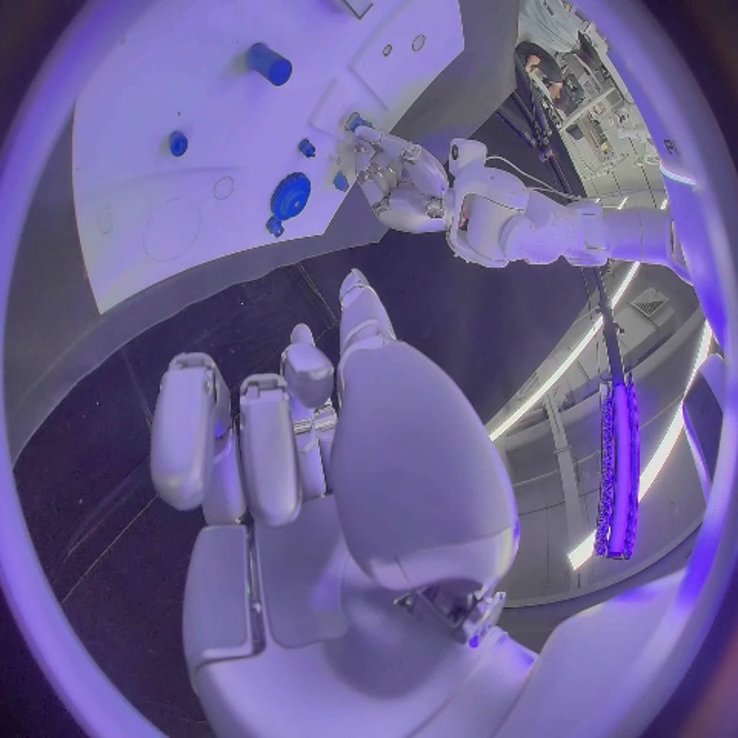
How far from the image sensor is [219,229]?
0.19m

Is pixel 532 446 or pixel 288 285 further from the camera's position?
pixel 532 446

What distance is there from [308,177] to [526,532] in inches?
132.89

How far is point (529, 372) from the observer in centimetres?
101.2

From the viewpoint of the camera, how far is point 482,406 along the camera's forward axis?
3.693ft

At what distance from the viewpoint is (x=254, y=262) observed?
300mm

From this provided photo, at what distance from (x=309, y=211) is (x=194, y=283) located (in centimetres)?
20.4

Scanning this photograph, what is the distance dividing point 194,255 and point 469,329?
3.736ft

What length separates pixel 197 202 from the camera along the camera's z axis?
0.452 feet

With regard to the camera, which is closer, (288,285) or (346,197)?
(346,197)

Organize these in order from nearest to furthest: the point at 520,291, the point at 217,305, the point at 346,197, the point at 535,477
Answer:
the point at 346,197 < the point at 217,305 < the point at 520,291 < the point at 535,477

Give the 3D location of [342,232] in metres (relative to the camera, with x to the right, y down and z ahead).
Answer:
(-0.048, -0.268, 0.470)

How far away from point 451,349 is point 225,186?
1.11 metres

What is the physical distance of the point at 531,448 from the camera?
2237mm

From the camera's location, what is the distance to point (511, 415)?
2.02 m

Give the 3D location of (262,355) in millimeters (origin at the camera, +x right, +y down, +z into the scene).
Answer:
(-412, -43, 802)

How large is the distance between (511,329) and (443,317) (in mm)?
410

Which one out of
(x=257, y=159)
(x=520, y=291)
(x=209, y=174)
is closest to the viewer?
(x=209, y=174)

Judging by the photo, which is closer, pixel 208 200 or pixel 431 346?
pixel 208 200

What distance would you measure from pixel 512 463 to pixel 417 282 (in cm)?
266.8

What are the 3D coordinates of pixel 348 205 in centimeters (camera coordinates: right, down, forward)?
(-2.8, -27.4, 38.3)

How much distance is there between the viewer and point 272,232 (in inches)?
9.98

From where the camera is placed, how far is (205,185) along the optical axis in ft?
0.43
